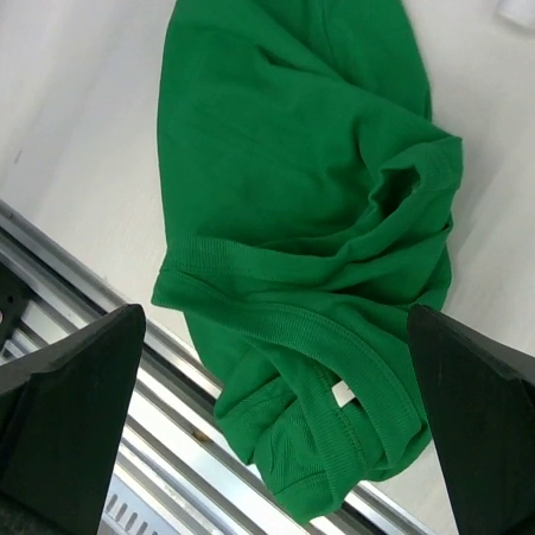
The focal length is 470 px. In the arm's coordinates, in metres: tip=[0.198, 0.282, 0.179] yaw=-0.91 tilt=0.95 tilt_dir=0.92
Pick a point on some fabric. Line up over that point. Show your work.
Fabric: pixel (311, 173)
Where the gripper would land: (350, 295)
Error right in the picture ≈ -0.029 m
Error up in the picture ≈ 0.076 m
Picture right, in the arm's axes = (cos(yaw), sin(yaw)) = (cos(-0.91), sin(-0.91)) = (0.614, -0.790)
Picture up, in the arm's axes = (-sin(yaw), cos(yaw)) = (0.790, 0.614)
Move = error right × picture right + error up × picture up = -0.029 × (0.614, -0.790) + 0.076 × (0.790, 0.614) = (0.042, 0.070) m
Goal = tip + move = (0.198, 0.282) + (0.042, 0.070) = (0.240, 0.352) m
Length of the move = √(0.042² + 0.070²) = 0.082 m
Lined up before moving (within 0.02 m)? 0.082 ≥ 0.02, so no
